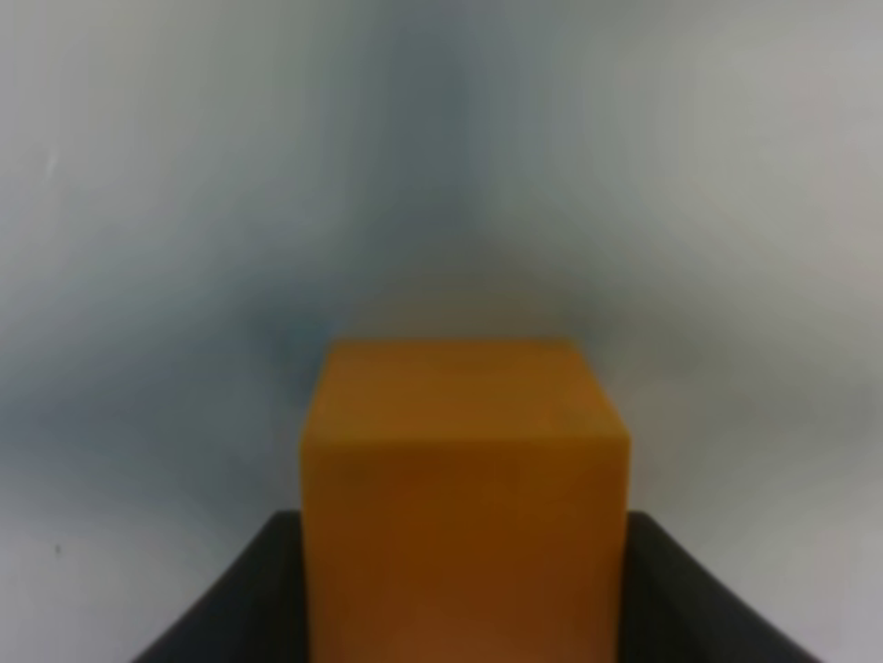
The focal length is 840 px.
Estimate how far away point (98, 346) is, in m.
0.15
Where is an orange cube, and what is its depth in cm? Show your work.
Pixel: (464, 463)
Edge pixels: (304, 501), (625, 501)
Size in pixels = 625 - 304 = 321 px
Physical size: about 4.4 cm
Distance = focal length * physical size / size in pixels = 840 * 4.4 / 321 = 11.5 cm
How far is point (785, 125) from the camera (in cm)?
14.1
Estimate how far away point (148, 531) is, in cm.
16.0
